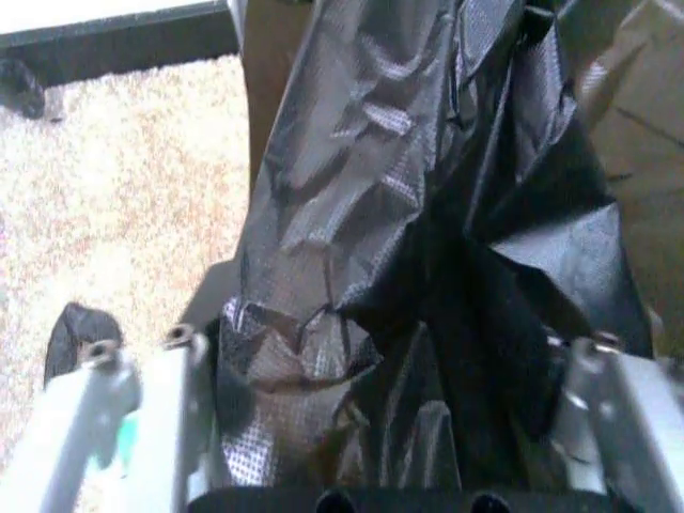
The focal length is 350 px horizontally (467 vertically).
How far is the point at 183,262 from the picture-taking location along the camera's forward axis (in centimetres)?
33.5

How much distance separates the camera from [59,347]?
305 mm

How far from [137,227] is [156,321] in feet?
0.245

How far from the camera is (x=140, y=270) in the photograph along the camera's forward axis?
0.329 meters

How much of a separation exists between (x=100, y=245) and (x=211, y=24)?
201mm

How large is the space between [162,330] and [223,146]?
15.3 cm

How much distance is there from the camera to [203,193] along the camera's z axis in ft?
1.157

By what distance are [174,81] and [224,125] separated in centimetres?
6.8

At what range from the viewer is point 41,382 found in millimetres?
299

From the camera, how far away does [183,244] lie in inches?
13.34

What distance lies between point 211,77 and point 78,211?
16.8cm

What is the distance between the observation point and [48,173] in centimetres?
33.7

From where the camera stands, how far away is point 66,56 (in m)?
0.337

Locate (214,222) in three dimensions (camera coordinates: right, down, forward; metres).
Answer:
(-0.127, -0.028, 0.347)

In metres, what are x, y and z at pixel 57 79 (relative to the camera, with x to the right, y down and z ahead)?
(-0.290, -0.138, 0.349)

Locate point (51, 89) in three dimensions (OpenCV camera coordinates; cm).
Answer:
(-29.8, -13.2, 35.3)

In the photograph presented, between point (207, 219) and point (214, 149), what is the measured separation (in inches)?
2.37

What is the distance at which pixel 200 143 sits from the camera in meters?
0.364
